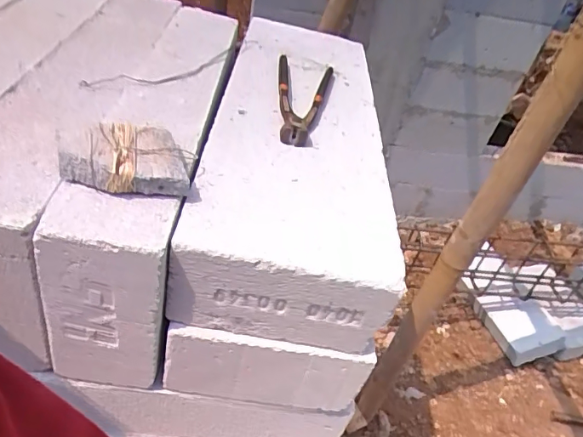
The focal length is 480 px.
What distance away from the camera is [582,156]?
2059mm

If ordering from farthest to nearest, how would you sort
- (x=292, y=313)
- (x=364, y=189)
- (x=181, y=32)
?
1. (x=181, y=32)
2. (x=364, y=189)
3. (x=292, y=313)

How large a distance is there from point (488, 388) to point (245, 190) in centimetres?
166.1

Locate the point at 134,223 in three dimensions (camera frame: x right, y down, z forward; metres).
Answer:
(-0.124, 0.004, 0.384)

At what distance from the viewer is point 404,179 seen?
6.994ft

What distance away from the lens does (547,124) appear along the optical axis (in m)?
0.849

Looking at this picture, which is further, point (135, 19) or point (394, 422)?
point (394, 422)

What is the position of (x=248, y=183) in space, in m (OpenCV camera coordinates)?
(-0.041, -0.034, 0.468)

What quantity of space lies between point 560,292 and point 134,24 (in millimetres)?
1718

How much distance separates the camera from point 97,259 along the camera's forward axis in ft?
1.217

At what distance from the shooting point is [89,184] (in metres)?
0.395

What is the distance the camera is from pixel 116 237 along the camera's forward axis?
1.200ft

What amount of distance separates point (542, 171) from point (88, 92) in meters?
2.025

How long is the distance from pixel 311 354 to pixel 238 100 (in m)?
0.310

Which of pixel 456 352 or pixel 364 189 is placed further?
pixel 456 352

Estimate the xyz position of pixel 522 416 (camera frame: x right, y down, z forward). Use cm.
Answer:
(82.4, 70.5, 172.1)

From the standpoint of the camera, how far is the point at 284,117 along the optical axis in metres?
0.568

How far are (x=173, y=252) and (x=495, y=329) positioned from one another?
175.8cm

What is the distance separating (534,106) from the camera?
82.7 cm

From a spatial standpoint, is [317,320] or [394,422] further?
[394,422]

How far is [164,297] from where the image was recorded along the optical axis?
419mm

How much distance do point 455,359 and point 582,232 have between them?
109.5cm

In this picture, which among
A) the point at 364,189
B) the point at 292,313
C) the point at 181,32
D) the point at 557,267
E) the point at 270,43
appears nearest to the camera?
the point at 292,313
